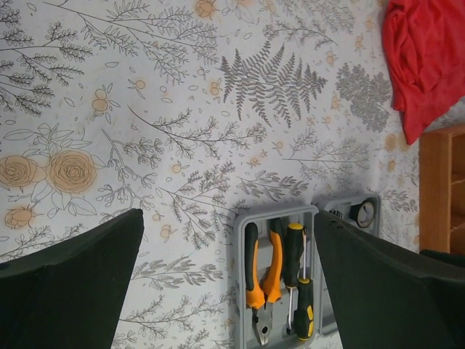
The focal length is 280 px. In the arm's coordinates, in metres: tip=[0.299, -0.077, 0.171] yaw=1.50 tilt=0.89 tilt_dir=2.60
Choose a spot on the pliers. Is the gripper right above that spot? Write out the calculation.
Pliers: pixel (260, 298)
Going straight down, the gripper lands at: (153, 181)
Gap right in the picture ≈ 0.116 m
Gap up in the picture ≈ -0.145 m
Picture right, in the arm's axes = (cos(yaw), sin(yaw)) = (cos(1.50), sin(1.50)) = (0.071, 0.997)
Picture up, in the arm's axes = (-sin(yaw), cos(yaw)) = (-0.997, 0.071)
Move = gap right * picture right + gap up * picture up = 0.116 * (0.071, 0.997) + (-0.145) * (-0.997, 0.071) = (0.153, 0.105) m
Target = tip + move = (0.299, -0.077) + (0.153, 0.105) = (0.452, 0.028) m
Distance to move = sqrt(0.153^2 + 0.105^2) = 0.186 m
Lined up (within 0.02 m)? 0.186 >= 0.02, so no
